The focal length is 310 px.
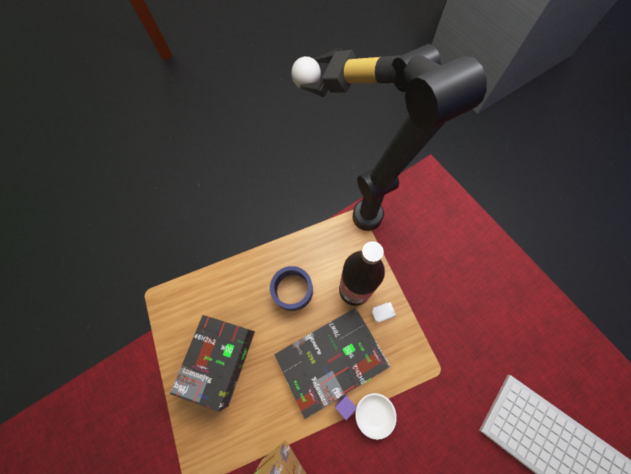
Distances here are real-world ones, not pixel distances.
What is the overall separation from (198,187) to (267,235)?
463 millimetres

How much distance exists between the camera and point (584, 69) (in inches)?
71.12

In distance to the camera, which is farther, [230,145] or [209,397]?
[230,145]

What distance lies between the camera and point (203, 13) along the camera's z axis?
6.797 ft

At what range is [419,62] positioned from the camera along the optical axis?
45.5 centimetres

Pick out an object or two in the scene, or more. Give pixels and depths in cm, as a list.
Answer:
- box (213, 364): 62.8 cm
- bowl (376, 416): 64.2 cm
- ball (305, 71): 68.2 cm
- bottle (362, 274): 51.7 cm

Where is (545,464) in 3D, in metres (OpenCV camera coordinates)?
(0.440, 0.435, 0.596)

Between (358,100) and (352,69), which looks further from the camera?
(358,100)

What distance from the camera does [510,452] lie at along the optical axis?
60.6 cm

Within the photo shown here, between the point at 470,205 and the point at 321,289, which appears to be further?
the point at 470,205

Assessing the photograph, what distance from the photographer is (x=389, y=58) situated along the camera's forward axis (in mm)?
563

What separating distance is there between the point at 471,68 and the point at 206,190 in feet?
4.842

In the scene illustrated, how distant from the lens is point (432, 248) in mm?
768

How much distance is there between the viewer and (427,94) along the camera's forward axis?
328 millimetres

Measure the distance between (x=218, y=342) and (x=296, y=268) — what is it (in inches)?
8.87

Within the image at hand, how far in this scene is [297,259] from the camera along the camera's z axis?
2.518 ft

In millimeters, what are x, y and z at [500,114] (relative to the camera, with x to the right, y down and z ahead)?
(1021, -676, 1715)

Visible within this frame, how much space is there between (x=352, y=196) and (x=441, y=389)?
41.43 inches
